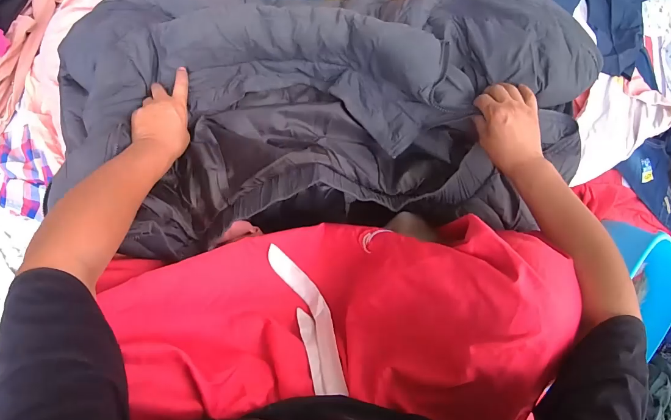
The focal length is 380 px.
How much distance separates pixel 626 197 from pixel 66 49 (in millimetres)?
1270

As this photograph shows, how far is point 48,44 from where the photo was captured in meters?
0.596

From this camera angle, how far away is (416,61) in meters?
0.528

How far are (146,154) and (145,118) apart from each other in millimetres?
83

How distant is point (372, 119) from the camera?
581 mm

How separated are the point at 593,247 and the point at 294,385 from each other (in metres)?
0.395

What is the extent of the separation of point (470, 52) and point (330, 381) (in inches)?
20.93

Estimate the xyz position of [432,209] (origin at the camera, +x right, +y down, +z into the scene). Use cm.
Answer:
(15.0, -0.2, 56.3)

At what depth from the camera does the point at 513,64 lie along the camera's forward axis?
50.8cm

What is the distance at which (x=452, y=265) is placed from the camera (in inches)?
14.88

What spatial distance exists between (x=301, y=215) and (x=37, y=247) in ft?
1.491

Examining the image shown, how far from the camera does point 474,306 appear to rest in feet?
1.152

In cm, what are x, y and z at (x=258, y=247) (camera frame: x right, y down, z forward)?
(-11.0, 5.4, 53.3)

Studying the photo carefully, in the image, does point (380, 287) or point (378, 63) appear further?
point (378, 63)

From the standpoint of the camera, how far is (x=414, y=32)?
0.522 metres

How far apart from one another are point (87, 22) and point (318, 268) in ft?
1.912

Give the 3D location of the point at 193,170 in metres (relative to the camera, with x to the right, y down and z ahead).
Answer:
(-0.224, -0.065, 0.565)

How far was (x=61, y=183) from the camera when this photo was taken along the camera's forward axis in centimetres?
41.4

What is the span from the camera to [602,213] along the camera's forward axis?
2.488ft
